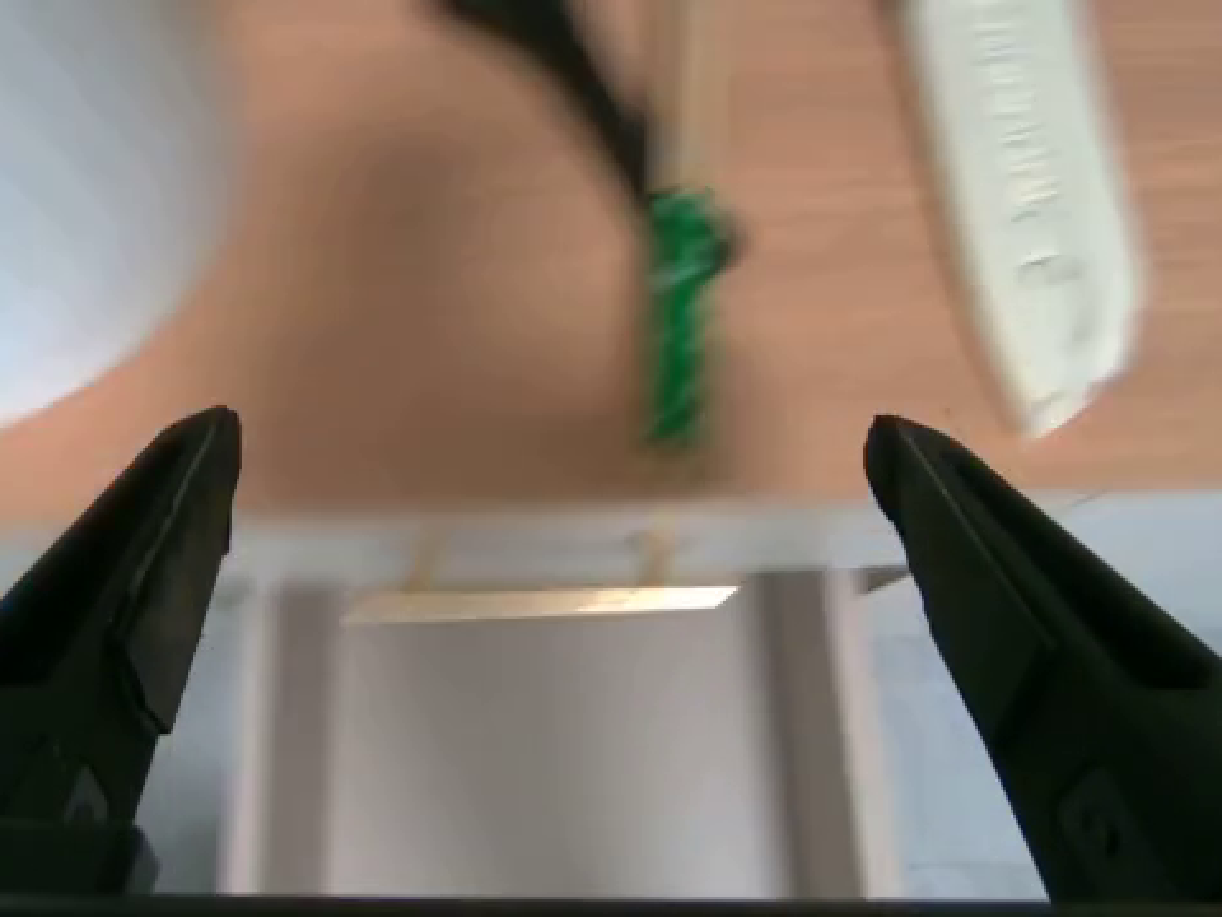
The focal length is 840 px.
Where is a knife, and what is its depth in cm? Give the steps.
Position in the image: (1024, 205)
Opposite edges: (946, 224), (1122, 183)
Span in the image = √((1122 - 946)² + (224 - 183)²) = 181 px
Actual span ≈ 5.4 cm
Depth = focal length · actual span / span in the image = 840 · 5.4 / 181 = 25.1 cm
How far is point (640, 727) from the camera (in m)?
0.595
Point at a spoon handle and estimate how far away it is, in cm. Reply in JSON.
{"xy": [574, 82], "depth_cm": 26.4}
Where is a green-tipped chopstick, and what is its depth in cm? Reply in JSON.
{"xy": [681, 345], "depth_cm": 23.1}
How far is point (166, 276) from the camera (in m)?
0.250
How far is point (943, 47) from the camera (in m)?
0.250
